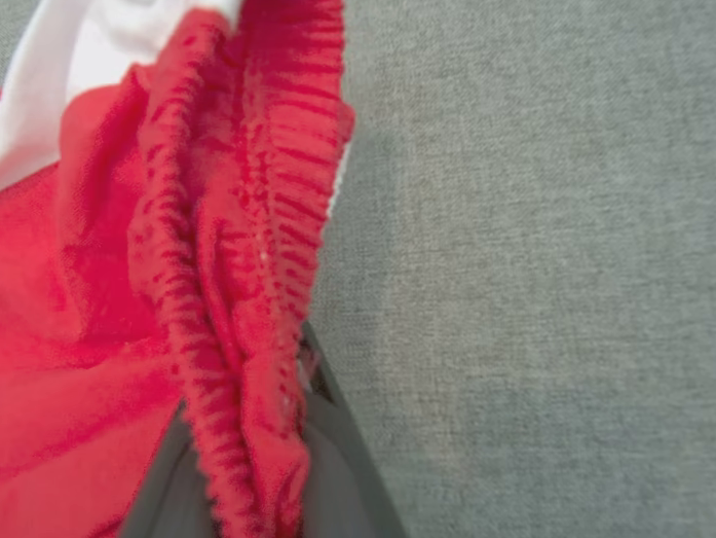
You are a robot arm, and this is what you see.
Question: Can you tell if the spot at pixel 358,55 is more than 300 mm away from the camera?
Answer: no

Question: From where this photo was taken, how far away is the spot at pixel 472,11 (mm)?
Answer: 140

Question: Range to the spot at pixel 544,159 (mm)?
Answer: 129

